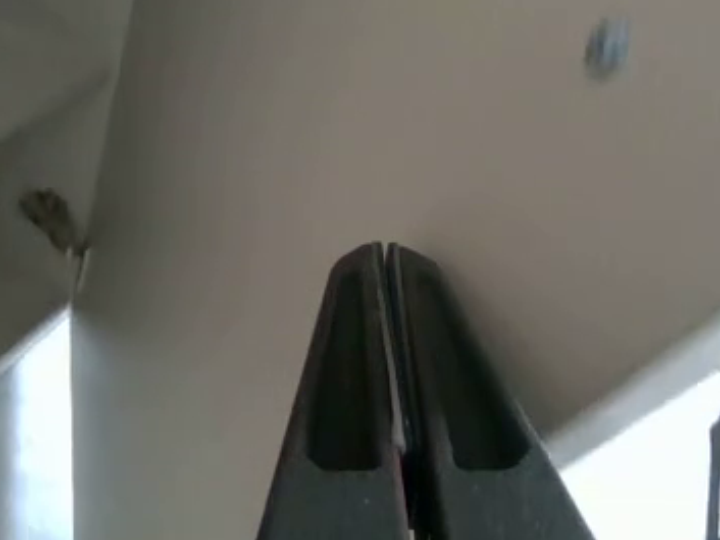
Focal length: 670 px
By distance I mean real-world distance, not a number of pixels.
Going straight from the point at (111, 153) to the point at (47, 235) covers five inches.
Comparing the point at (25, 430) with the point at (47, 235), the nearer to the camera is the point at (47, 235).
The point at (90, 280) and the point at (86, 49) sit about seven inches from each other.
A string stretched from the point at (92, 192) to the point at (25, 430) would measure twelve inches.
